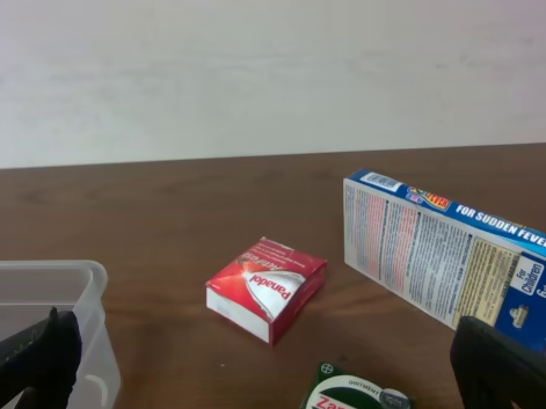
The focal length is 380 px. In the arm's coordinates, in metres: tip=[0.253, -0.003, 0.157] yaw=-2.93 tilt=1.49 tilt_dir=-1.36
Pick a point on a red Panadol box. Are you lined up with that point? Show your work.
Red Panadol box: at (264, 285)
Where the gripper would land, going straight down: below the image
Error right in the image ≈ -0.012 m
Error up in the image ≈ 0.167 m
Image right, in the arm's axes = (cos(yaw), sin(yaw)) = (cos(-2.93), sin(-2.93)) = (-0.978, -0.210)
Image up, in the arm's axes = (-sin(yaw), cos(yaw)) = (0.210, -0.978)
Move = error right × image right + error up × image up = -0.012 × (-0.978, -0.210) + 0.167 × (0.210, -0.978) = (0.047, -0.161) m
Goal = tip + move = (0.253, -0.003) + (0.047, -0.161) = (0.300, -0.164) m
Distance to move = √(0.047² + (-0.161)²) = 0.168 m
Lined up (within 0.02 m)? 0.168 ≥ 0.02, so no
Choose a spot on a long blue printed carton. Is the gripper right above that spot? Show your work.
Long blue printed carton: at (468, 264)
Where the gripper would land, going straight down: below the image
Error right in the image ≈ 0.133 m
Error up in the image ≈ 0.143 m
Image right, in the arm's axes = (cos(yaw), sin(yaw)) = (cos(-2.93), sin(-2.93)) = (-0.978, -0.210)
Image up, in the arm's axes = (-sin(yaw), cos(yaw)) = (0.210, -0.978)
Move = error right × image right + error up × image up = 0.133 × (-0.978, -0.210) + 0.143 × (0.210, -0.978) = (-0.100, -0.168) m
Goal = tip + move = (0.253, -0.003) + (-0.100, -0.168) = (0.153, -0.171) m
Distance to move = √((-0.100)² + (-0.168)²) = 0.196 m
Lined up (within 0.02 m)? 0.196 ≥ 0.02, so no
